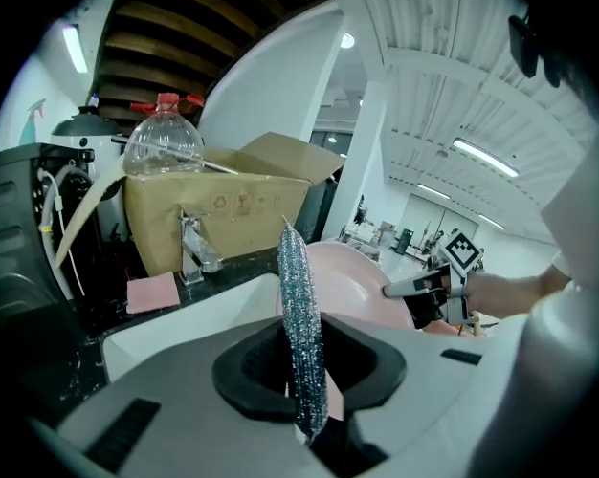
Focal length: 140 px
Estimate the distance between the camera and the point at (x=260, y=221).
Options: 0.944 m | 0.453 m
0.453 m

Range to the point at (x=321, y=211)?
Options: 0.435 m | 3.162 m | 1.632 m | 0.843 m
1.632 m

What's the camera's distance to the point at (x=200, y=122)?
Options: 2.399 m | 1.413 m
1.413 m

